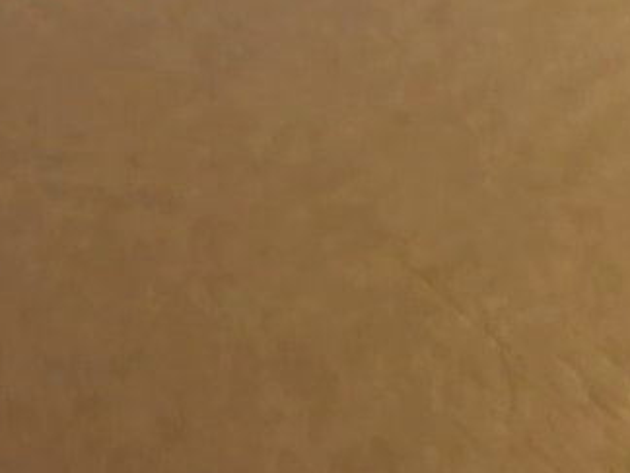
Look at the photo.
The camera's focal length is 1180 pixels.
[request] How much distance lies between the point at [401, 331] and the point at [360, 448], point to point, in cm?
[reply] Around 3.6 centimeters, point to point.
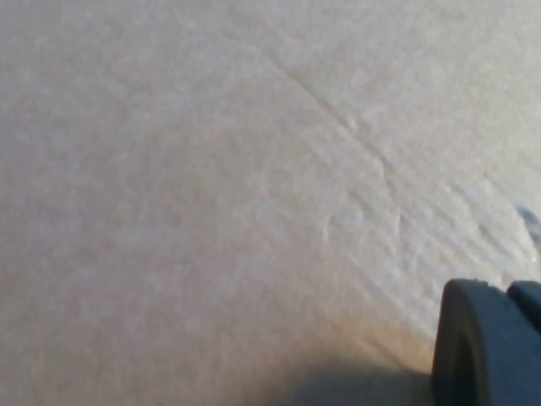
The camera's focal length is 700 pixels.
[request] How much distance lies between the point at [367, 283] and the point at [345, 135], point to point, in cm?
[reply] Around 3.3 centimeters, point to point.
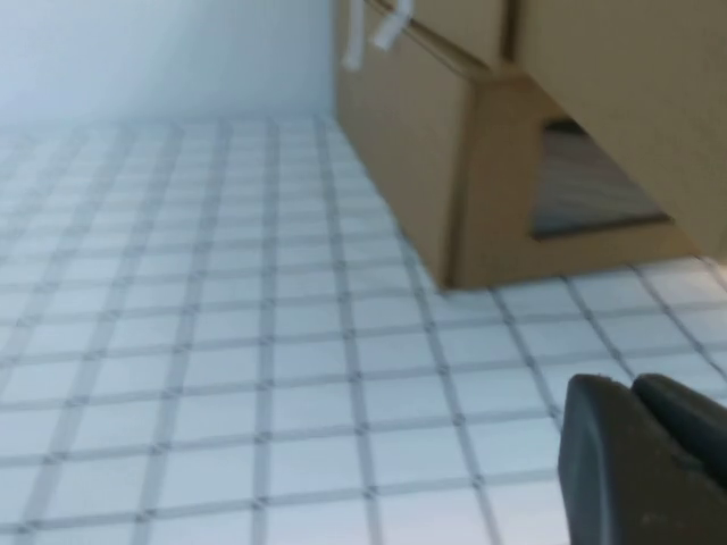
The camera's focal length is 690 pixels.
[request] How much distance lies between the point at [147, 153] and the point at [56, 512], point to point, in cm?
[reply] Around 44.0 centimeters, point to point.
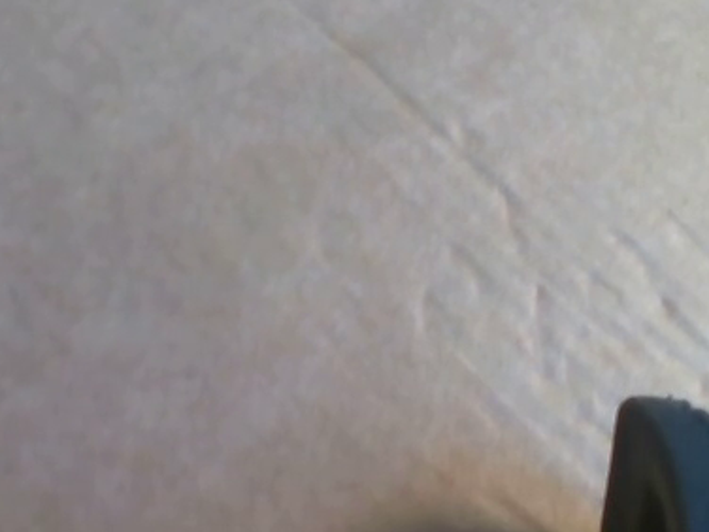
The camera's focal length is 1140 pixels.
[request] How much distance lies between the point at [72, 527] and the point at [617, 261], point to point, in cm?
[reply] Around 7.2 centimeters, point to point.
